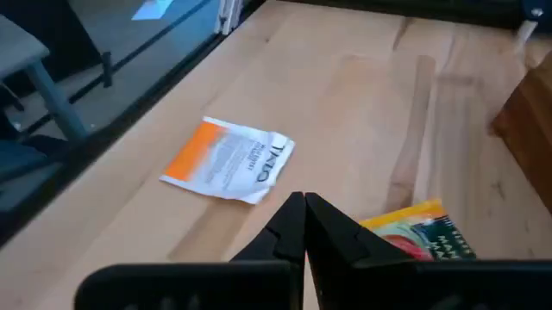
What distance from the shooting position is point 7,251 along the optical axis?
0.511 ft

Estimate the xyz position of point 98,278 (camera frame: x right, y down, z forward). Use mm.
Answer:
(-23, 15, 34)

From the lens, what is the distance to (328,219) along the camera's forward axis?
80 mm

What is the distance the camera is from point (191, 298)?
0.116ft

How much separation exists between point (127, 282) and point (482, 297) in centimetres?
4.6

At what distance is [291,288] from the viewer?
3.6cm

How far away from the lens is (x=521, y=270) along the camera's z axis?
0.04m

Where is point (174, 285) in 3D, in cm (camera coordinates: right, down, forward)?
(-1.3, 1.6, 3.5)

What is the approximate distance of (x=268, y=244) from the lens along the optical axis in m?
0.07

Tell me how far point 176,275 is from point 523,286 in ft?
0.14

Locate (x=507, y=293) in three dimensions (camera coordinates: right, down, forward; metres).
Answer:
(0.029, 0.018, 0.036)

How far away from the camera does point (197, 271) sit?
35mm

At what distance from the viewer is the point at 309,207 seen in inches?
3.57

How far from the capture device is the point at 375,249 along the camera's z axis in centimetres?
6.3
